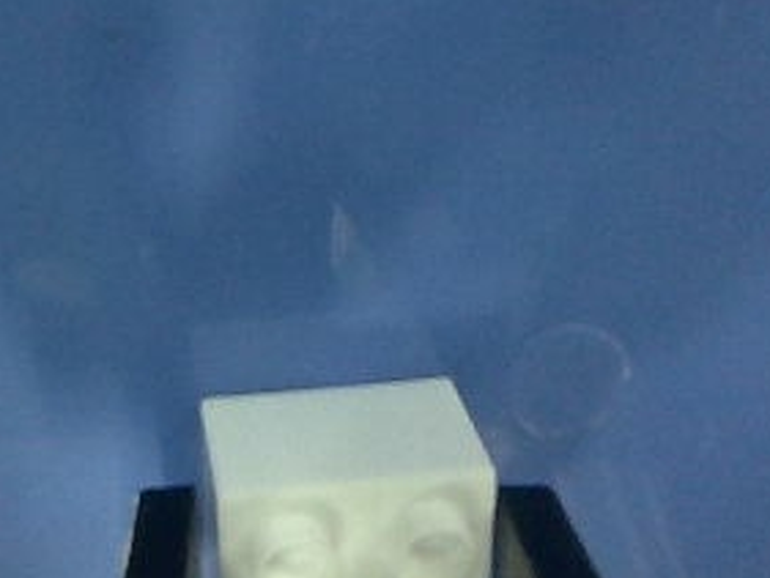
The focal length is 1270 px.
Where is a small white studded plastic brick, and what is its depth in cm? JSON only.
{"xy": [352, 488], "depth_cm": 14.0}
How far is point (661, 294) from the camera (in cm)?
16.2
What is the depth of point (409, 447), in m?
0.14
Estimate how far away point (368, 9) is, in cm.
14.4
